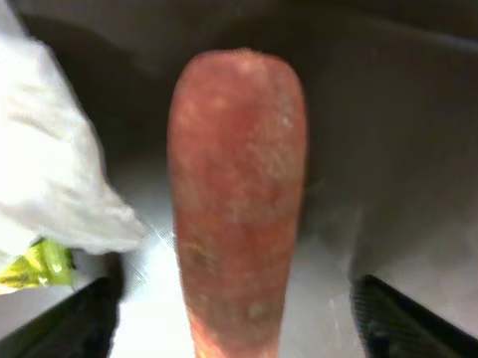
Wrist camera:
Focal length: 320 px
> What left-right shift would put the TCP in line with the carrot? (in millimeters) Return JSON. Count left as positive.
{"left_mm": -2}
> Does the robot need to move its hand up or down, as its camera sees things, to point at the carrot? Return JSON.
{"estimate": "up"}
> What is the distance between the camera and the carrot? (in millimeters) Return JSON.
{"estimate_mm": 51}
